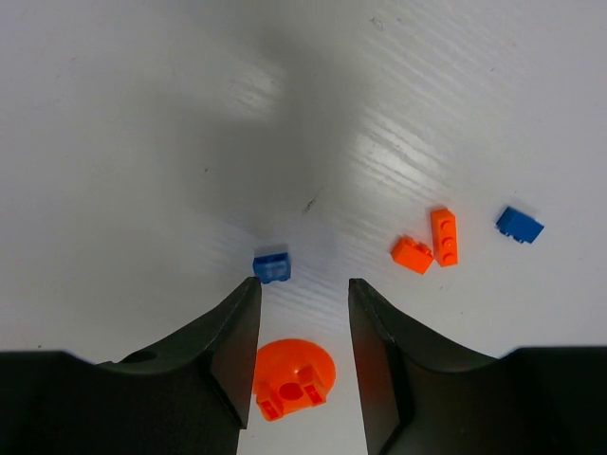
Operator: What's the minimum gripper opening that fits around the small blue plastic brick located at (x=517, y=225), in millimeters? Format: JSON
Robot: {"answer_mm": 11}
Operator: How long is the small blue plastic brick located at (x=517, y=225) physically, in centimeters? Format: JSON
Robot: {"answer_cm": 1.7}
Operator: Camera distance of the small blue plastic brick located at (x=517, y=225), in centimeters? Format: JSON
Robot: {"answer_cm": 16.2}
